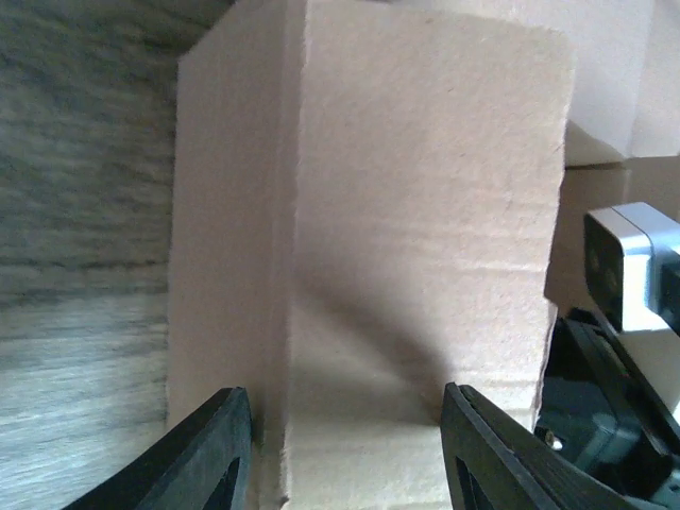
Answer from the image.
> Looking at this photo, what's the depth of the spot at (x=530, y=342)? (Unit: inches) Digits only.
3.7
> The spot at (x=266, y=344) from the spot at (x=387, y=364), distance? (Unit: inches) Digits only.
1.0
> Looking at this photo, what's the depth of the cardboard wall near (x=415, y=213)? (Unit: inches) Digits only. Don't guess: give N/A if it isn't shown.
3.3
